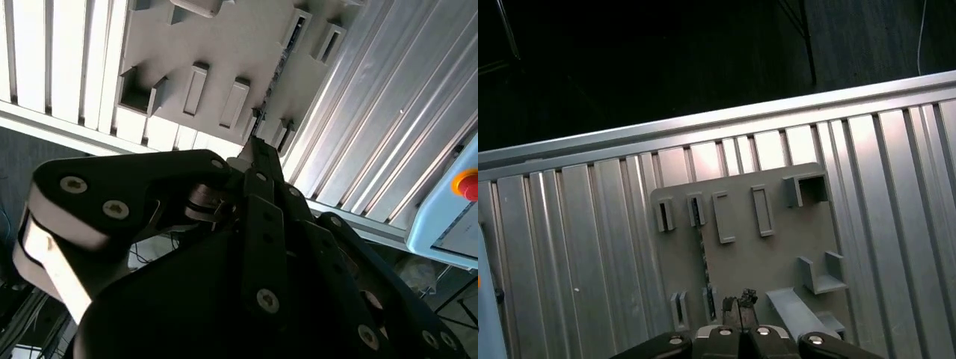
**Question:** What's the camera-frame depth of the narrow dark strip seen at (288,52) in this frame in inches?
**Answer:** 11.2 inches

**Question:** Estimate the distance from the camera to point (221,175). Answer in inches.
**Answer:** 4.5 inches

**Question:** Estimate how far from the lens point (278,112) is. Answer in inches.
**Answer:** 13.4 inches

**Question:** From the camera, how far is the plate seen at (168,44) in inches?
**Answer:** 12.0 inches

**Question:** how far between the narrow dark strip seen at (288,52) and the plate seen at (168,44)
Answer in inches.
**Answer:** 4.8 inches

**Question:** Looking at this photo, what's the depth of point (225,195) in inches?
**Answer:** 4.6 inches

